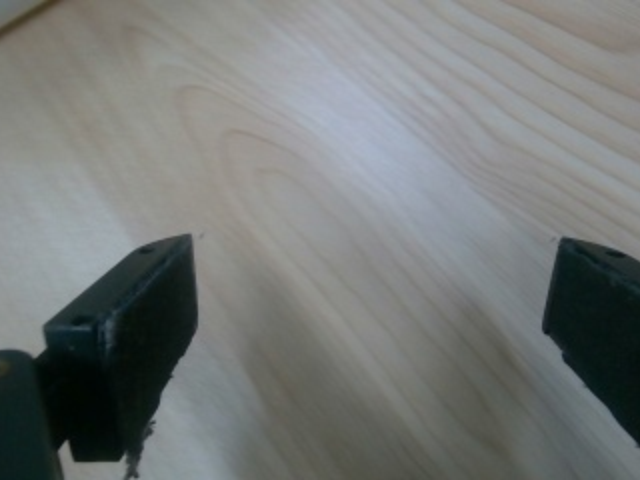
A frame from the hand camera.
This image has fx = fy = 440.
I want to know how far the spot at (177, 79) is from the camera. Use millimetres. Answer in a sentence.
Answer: It's about 166 mm away.
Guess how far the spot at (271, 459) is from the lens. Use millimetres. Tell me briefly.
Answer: 111 mm, roughly.
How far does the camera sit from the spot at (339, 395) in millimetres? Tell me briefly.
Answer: About 115 mm from the camera.
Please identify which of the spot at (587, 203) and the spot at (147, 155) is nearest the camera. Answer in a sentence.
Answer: It looks like the spot at (587, 203) is nearer.
